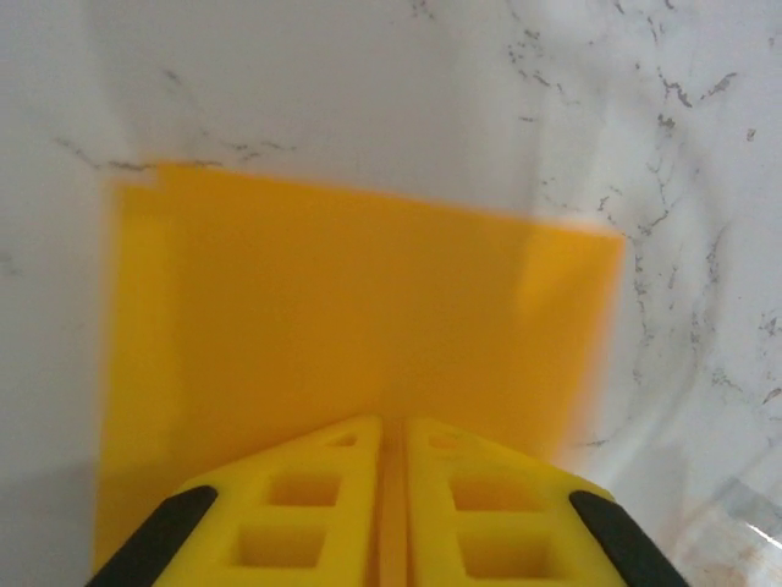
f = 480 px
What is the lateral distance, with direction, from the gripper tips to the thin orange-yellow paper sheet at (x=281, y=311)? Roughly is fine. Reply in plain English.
Relative to the jaws, the side-to-side position of the thin orange-yellow paper sheet at (x=281, y=311) is 0.02 m left.
